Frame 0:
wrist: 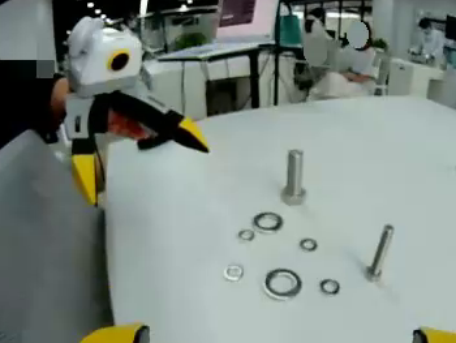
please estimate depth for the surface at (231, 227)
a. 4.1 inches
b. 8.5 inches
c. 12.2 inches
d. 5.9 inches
c

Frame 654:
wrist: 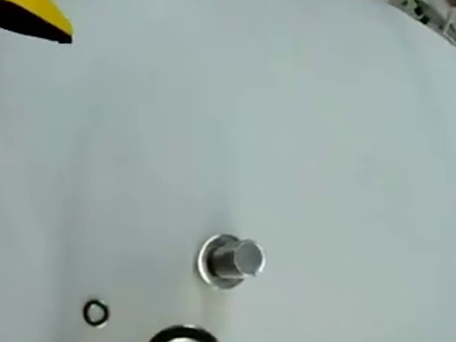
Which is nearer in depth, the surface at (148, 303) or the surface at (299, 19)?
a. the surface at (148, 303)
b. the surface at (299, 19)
a

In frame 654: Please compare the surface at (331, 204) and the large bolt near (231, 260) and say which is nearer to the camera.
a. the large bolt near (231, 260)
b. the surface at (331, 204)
a

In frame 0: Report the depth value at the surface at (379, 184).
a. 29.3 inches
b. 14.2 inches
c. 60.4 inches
b

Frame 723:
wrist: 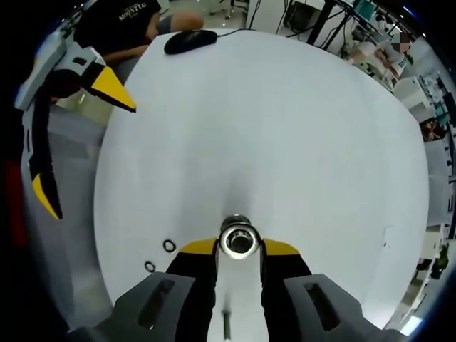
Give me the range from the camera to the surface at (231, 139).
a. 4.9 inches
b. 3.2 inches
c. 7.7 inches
c

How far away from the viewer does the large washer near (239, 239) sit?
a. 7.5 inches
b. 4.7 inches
b

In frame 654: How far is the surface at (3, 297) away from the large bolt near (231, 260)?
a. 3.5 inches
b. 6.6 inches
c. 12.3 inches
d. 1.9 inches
b

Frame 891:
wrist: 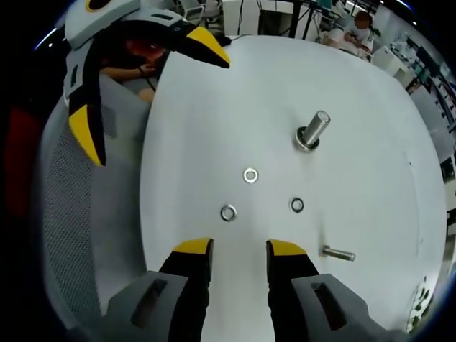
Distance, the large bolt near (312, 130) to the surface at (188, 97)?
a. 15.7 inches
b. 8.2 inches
b

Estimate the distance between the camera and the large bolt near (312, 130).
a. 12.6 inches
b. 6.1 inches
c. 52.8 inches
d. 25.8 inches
b

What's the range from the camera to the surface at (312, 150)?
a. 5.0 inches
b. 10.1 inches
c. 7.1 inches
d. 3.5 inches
c

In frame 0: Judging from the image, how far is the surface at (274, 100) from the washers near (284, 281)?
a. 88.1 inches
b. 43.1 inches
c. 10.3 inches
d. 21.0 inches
a

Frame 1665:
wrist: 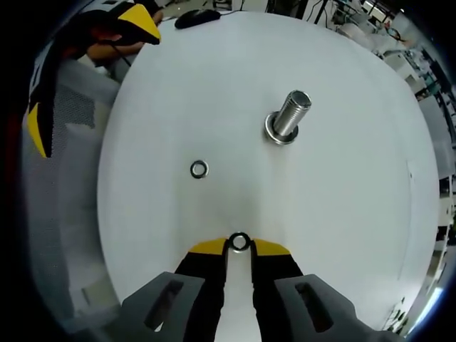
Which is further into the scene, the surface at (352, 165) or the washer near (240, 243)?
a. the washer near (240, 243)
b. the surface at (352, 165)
b

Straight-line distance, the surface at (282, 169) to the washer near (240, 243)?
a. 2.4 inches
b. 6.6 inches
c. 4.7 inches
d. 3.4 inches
d

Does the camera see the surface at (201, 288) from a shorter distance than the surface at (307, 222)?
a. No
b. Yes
b

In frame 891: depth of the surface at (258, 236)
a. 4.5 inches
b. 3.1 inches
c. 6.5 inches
c

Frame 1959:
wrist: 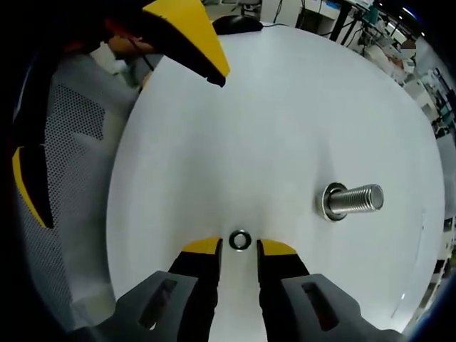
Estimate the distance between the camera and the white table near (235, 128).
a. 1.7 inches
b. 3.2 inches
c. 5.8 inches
c

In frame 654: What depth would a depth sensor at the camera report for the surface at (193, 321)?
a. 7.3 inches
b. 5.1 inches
a

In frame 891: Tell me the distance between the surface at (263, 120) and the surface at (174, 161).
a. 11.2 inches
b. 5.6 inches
b

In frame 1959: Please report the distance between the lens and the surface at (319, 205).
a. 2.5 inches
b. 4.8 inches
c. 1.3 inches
b

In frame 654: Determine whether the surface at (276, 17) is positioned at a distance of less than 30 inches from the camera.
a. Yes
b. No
a

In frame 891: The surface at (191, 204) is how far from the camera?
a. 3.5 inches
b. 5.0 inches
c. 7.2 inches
c

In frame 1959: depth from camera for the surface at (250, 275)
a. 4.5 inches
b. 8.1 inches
a

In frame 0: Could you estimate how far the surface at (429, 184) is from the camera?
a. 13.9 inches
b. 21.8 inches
a

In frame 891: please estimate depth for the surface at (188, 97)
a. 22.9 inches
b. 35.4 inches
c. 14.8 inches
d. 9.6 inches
d

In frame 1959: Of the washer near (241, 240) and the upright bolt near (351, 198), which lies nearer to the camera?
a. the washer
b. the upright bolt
b

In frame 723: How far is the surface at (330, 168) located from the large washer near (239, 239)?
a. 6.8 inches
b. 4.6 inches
a

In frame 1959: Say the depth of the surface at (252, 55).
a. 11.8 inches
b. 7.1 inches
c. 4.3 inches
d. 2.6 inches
b

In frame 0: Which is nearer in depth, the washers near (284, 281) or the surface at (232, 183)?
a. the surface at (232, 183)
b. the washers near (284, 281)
b

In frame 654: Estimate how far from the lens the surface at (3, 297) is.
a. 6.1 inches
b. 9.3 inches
a

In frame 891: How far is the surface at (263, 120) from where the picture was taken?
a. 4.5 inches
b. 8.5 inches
b

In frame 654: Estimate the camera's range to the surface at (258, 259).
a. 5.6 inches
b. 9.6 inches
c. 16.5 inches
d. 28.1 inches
a

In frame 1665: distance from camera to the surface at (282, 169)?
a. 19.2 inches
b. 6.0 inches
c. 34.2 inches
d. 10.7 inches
b

